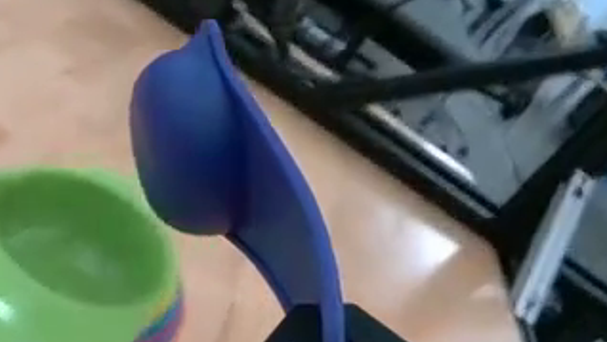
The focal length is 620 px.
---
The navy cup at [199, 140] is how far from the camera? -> 12.2cm.
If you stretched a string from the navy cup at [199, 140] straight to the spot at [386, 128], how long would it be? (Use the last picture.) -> 51.2cm.
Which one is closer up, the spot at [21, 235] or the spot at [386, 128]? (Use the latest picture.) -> The spot at [21, 235].
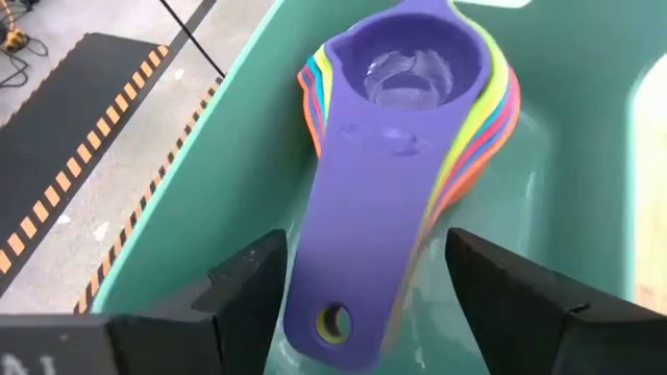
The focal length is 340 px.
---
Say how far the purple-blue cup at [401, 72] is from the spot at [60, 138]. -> 177.6cm.
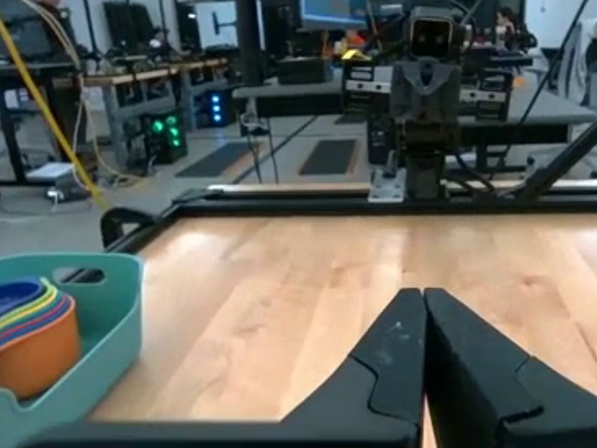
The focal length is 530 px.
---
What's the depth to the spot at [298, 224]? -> 74.2cm.
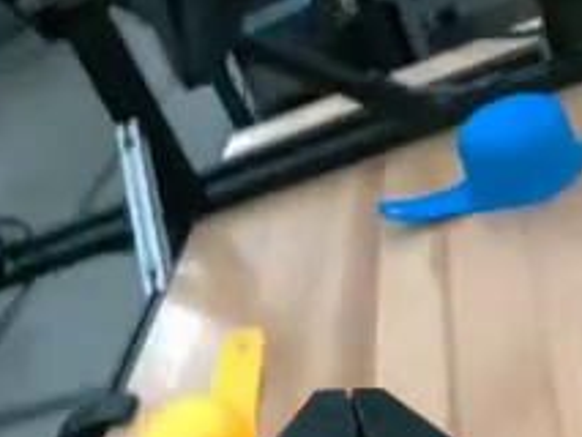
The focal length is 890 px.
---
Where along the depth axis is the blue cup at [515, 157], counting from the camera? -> 55.7cm.
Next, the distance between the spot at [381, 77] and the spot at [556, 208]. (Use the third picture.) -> 31.7cm.
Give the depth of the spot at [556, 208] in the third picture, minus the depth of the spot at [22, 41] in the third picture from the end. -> -100.6cm.
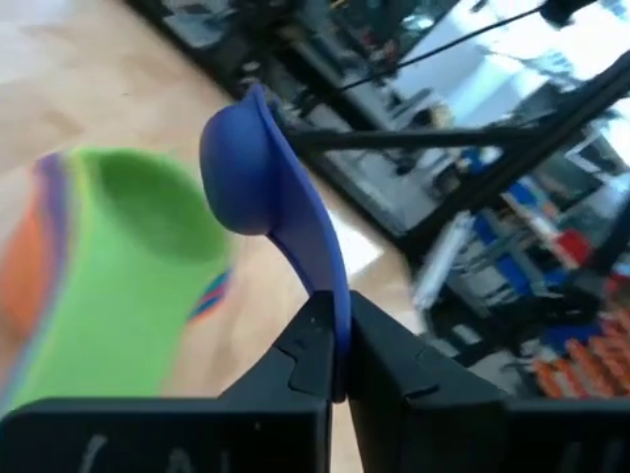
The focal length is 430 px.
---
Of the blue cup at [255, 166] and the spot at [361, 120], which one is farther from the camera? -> The spot at [361, 120].
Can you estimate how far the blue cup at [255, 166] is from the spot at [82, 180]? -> 6.7cm.
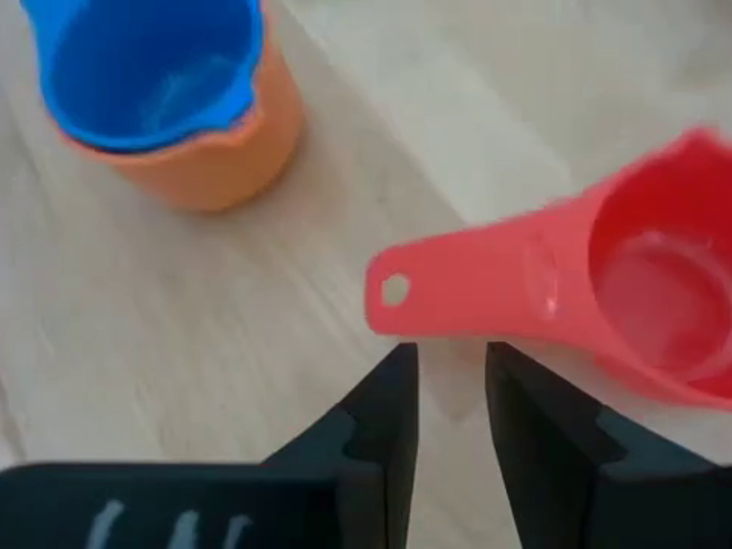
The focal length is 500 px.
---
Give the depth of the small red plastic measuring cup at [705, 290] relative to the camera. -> 15.7cm.
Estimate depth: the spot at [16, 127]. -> 24.4cm.
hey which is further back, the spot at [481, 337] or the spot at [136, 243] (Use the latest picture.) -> The spot at [136, 243].
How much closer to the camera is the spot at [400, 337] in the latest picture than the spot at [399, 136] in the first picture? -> 45.0cm.
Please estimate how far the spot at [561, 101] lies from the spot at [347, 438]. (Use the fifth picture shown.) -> 49.0cm.
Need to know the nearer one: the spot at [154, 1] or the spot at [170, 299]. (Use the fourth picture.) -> The spot at [154, 1].
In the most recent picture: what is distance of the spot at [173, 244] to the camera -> 20.7cm.
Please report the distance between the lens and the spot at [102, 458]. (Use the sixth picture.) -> 18.2cm.
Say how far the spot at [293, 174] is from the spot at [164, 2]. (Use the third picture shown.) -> 278.7cm.
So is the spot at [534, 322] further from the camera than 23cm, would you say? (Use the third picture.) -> Yep.
